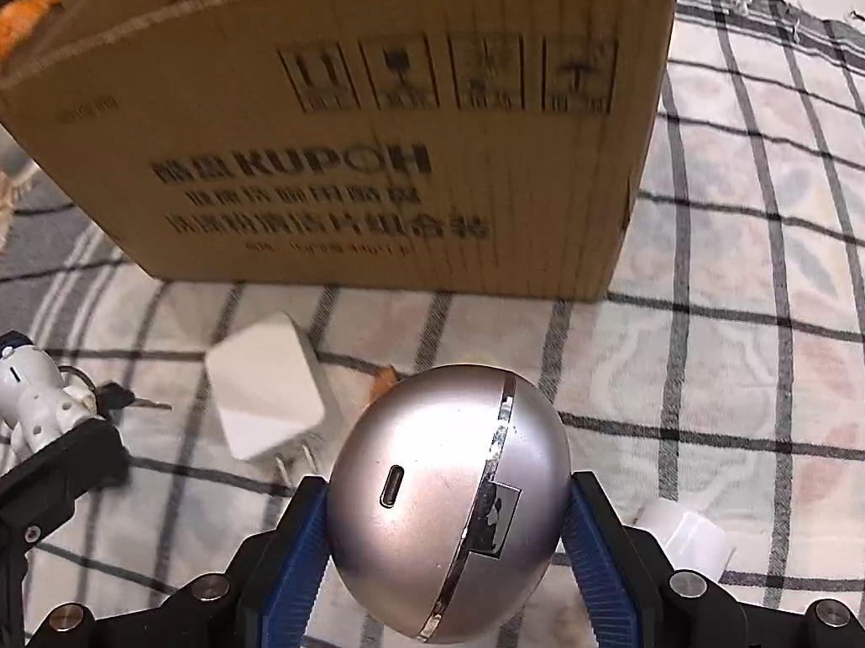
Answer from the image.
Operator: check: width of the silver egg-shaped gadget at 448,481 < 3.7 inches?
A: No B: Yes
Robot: B
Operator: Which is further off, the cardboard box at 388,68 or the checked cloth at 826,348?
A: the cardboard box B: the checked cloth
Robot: B
